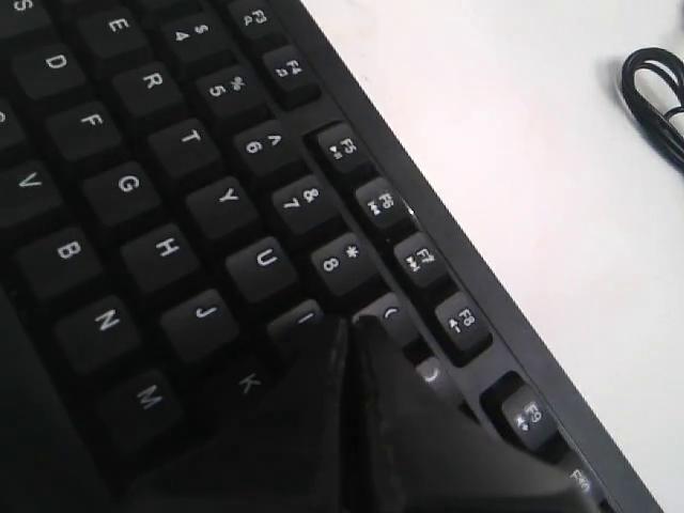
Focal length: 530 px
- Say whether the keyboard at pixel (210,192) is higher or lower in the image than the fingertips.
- Higher
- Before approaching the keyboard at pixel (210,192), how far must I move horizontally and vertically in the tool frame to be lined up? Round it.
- Left: 3 cm, up: 4 cm
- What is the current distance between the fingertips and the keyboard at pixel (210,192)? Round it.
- About 6 cm
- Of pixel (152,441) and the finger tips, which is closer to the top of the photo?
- The finger tips
